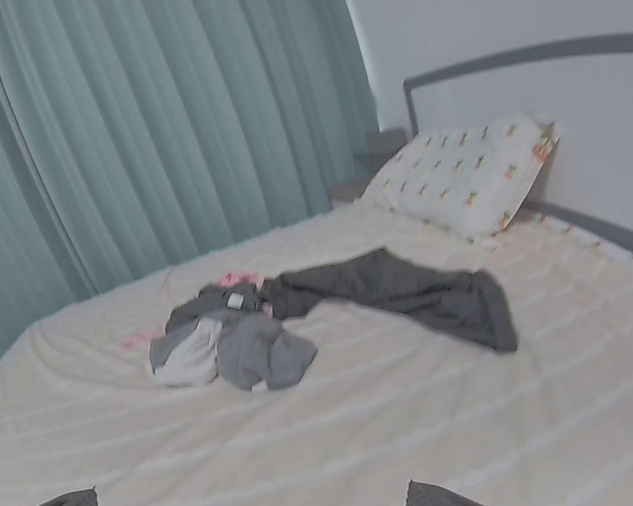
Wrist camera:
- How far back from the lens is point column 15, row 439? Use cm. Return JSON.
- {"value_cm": 43}
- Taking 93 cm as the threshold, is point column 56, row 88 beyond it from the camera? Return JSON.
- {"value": true}
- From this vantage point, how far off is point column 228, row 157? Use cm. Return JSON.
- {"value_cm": 156}
